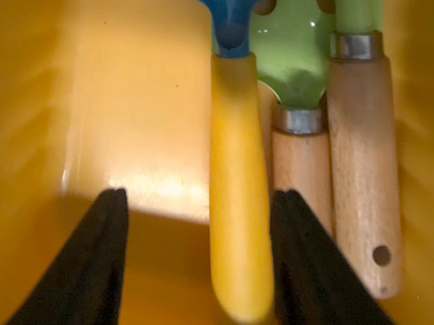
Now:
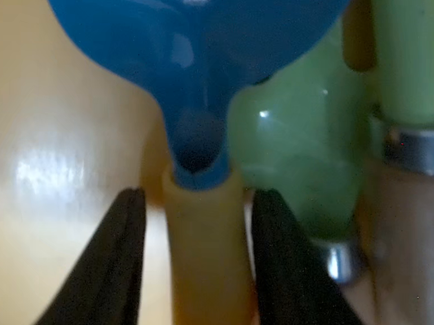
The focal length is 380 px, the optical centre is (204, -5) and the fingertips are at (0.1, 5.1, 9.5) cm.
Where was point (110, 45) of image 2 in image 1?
out of view
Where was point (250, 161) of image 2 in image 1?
[263, 62]
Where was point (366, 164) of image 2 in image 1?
[327, 61]
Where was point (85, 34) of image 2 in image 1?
out of view
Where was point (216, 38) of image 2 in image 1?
out of view
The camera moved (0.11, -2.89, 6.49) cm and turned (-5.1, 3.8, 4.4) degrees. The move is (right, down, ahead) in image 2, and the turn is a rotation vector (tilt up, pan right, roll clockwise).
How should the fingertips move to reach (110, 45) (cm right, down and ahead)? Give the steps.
Same point in image 1: out of view, so can't triangulate
Depth ≈ 8.4 cm
Right of the camera = (x − centre x) × depth / focal length = (110 − 204) × 8.4 / 380 = -2.1 cm
Down from the camera = (y − centre y) × depth / focal length = (45 − (-5)) × 8.4 / 380 = 1.1 cm
Offset = (right, down, depth) − fingertips = (-2.1, 1.1, 8.4) − (0.1, 5.1, 9.5) = (-2.2, -4.0, -1.1) cm
Is that point where the fingertips would close? no
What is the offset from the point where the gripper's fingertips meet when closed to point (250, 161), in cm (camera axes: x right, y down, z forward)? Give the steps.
Same point in image 1: (263, 62)
Lens distortion: small
Corrected for the turn = (263, 62) rotated by (5.1, -3.8, -4.4) degrees = (240, 24)
Shift in y = 24 − 161 = -137 px
Pixels from centre = 24 − (-5) = 29 px
Depth = (focal length × move down − pixels from centre × move ahead) / shift = (380 × (-2.89) − 29 × 6.49) / (-137) = (-1098.2 − 188.21) / (-137) = -1286.41 / (-137) = 9.4 cm
Right of the camera ≈ 1.1 cm
Down from the camera ≈ 3.9 cm
Offset = (right, down, depth) − fingertips = (1.1, 3.9, 9.4) − (0.1, 5.1, 9.5) = (1.0, -1.2, -0.1) cm
Is that point where the fingertips would close? maybe
